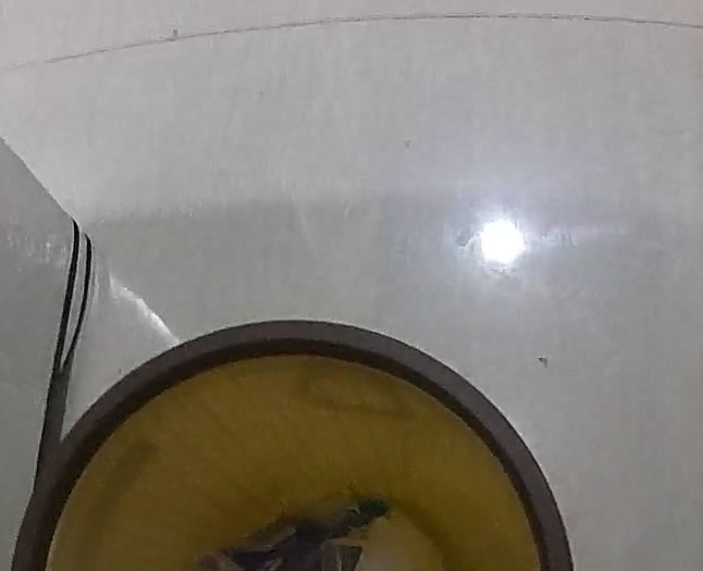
If you measured from the camera, would the surface at 221,101 or the surface at 250,547 be closer?
Answer:
It's the surface at 250,547.
Is the surface at 580,422 nearer to the camera than the surface at 502,183, or the other way round?
Answer:
The surface at 580,422 is closer.
What's the z-distance of the surface at 556,423 from the camera? I need it in m. Round it.
Answer:
The surface at 556,423 sits about 0.59 m away.
From where this photo was taken, how far away is the surface at 498,384? I need it in m. Round it.
Answer:
It's about 0.61 m away.
At what distance from the camera does the surface at 299,427 appear? I need it in m. Round it.
Answer:
It's 0.44 m away.
Tell me the distance between the surface at 556,423 and the surface at 580,422. I need it in m. Round it.
Answer:
It's about 0.02 m.
Find the distance between the surface at 498,384 and the surface at 299,427. I need it in m. Round it.
Answer:
Straight line: 0.22 m.
Find the real distance, not the image one, between the surface at 250,547 and the surface at 502,183. I need it in m. Round it.
Answer:
Straight line: 0.37 m.
